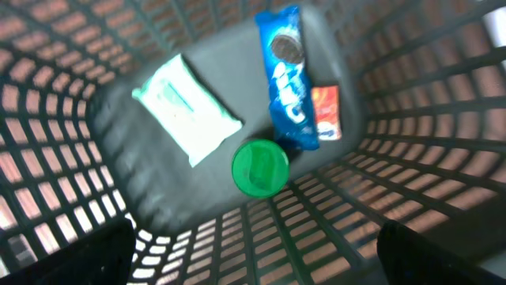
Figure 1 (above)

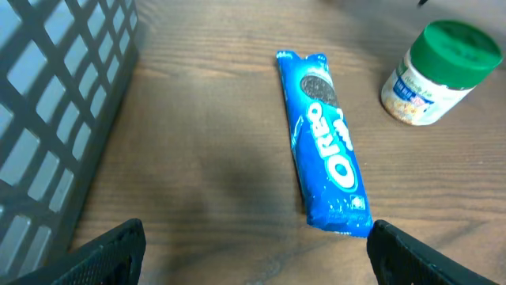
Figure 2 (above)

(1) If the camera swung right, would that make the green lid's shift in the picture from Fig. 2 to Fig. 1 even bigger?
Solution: Yes.
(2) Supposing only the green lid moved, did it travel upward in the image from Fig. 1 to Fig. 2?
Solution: Yes.
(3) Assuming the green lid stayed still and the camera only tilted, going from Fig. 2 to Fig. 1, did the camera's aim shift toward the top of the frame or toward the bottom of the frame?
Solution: Toward the top of the frame.
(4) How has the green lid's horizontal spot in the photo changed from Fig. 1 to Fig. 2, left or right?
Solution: Right.
